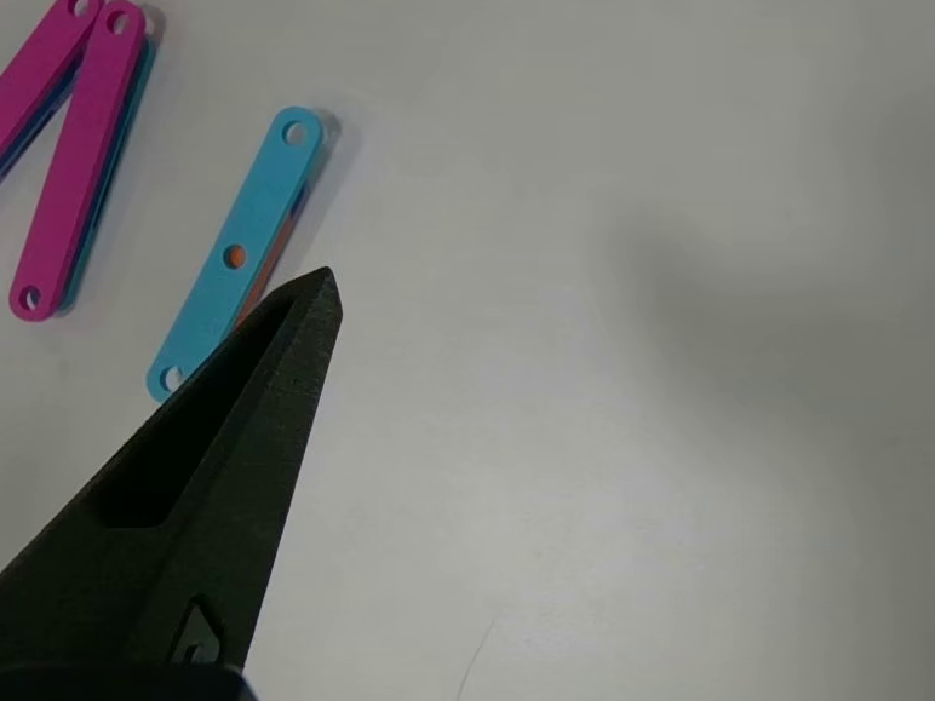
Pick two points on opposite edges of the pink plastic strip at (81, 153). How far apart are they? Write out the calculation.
Physical size: about 12.8 cm
Edges: (30, 319), (128, 3)
Apparent size = sqrt((128 - 30)^2 + (319 - 3)^2) = 331 px
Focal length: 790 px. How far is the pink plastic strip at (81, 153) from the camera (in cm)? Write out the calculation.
Depth = focal length * physical size / apparent size = 790 * 12.8 / 331 = 30.5 cm
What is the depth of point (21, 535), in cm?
30.5
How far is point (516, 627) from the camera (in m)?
0.267
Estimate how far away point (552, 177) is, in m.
0.280
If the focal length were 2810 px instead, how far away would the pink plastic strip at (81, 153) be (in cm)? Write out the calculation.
Depth = focal length * physical size / apparent size = 2810 * 12.8 / 331 = 108.7 cm
